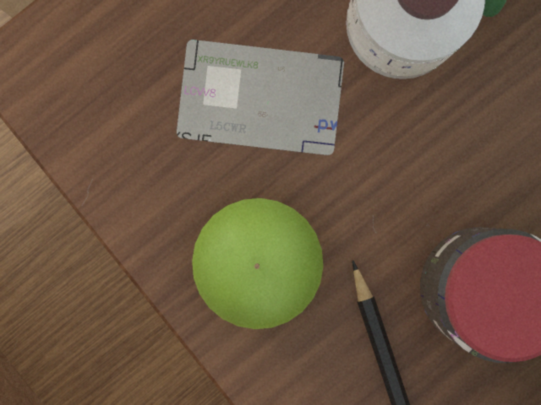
how far away is the card at (259,97) from the camera in this shot Answer: 72.4 centimeters.
Quick one: the jar at (486,292) nearer the lens than the spot at pixel (19,404)? Answer yes or no. Answer: Yes.
How far off is the spot at pixel (93,236) from whoever took this picture? Answer: 159.6 centimeters.
how far apart the jar at (486,292) and the card at (259,97) Answer: 17.8 centimeters.
Which of these two is further from the camera: the spot at pixel (385,6), the spot at pixel (263,28)? Answer: The spot at pixel (263,28).
